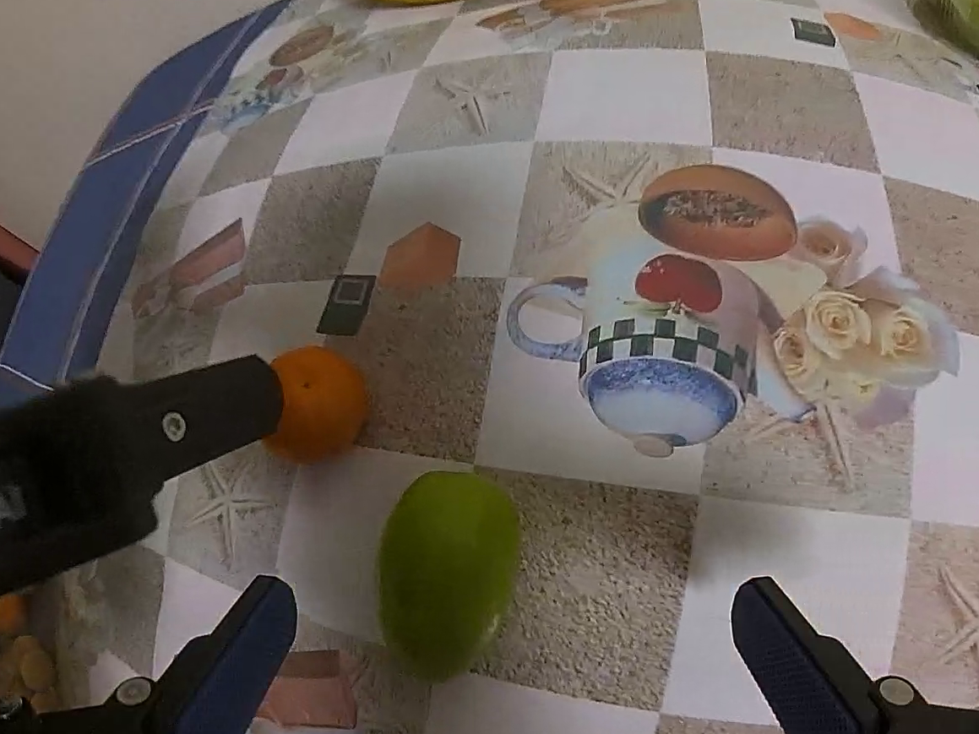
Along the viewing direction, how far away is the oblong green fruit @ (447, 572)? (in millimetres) 118 millimetres
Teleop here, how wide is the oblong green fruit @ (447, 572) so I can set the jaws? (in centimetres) 3.5 centimetres
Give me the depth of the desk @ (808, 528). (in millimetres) 124 millimetres
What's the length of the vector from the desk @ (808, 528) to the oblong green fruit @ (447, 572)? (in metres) 0.097 metres
